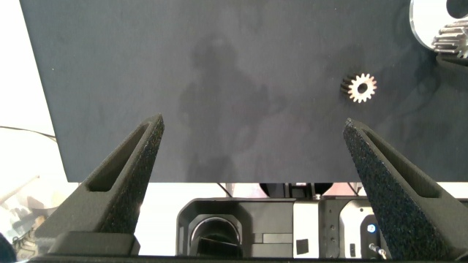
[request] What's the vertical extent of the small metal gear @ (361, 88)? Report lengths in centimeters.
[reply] 2.4cm
